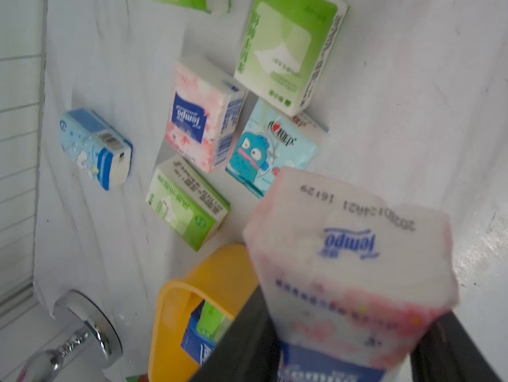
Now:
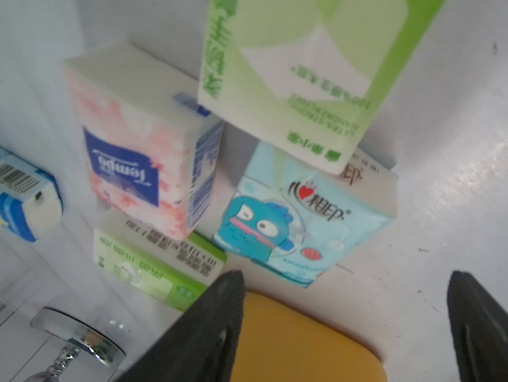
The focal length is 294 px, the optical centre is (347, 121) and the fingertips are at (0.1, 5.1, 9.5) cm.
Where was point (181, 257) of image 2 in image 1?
[201, 198]
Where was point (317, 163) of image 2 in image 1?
[281, 107]
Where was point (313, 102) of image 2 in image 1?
[279, 74]
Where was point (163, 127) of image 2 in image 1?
[215, 91]
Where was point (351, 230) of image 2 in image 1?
[297, 153]
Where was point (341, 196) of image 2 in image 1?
[293, 130]
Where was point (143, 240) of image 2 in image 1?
[182, 182]
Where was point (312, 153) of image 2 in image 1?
[279, 101]
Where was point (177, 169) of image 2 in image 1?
[216, 116]
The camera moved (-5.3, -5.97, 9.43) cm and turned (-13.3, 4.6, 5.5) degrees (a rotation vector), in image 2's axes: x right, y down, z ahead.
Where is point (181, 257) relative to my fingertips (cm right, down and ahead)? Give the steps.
Same point in image 1: (201, 198)
Lens distortion: small
With the camera's turn undone = (201, 198) rotated by (13.3, -4.6, -5.5) degrees = (182, 145)
Shift in y = 145 − 257 = -112 px
Pixels from centre = 145 − 121 = 24 px
Depth = (focal length × move down − pixels from centre × move ahead) ÷ shift = (294 × (-5.97) − 24 × 9.43) ÷ (-112) = (-1755.18 − 226.32) ÷ (-112) = -1981.5 ÷ (-112) = 17.7 cm
Right of the camera ≈ -10.0 cm
Down from the camera ≈ 7.7 cm
From the fingertips = (right, down, depth) − fingertips = (-10.0, 7.7, 17.7) − (0.1, 5.1, 9.5) = (-10.1, 2.6, 8.2) cm
If I closed now, would that point be between the fingertips? no
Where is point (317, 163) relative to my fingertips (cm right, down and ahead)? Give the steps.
Same point in image 1: (281, 107)
Lens distortion: small
With the camera's turn undone = (281, 107) rotated by (13.3, -4.6, -5.5) degrees = (248, 44)
Shift in y = 44 − 163 = -119 px
Pixels from centre = 44 − 121 = -77 px
Depth = (focal length × move down − pixels from centre × move ahead) ÷ shift = (294 × (-5.97) − (-77) × 9.43) ÷ (-119) = (-1755.18 − (-726.11)) ÷ (-119) = -1029.07 ÷ (-119) = 8.6 cm
Right of the camera = (x − centre x) × depth ÷ focal length = (317 − 347) × 8.6 ÷ 294 = -0.9 cm
Down from the camera = (y − centre y) × depth ÷ focal length = (163 − 121) × 8.6 ÷ 294 = 1.2 cm
From the fingertips = (right, down, depth) − fingertips = (-0.9, 1.2, 8.6) − (0.1, 5.1, 9.5) = (-1.0, -3.9, -0.9) cm
If I closed now, would that point be between the fingertips? no
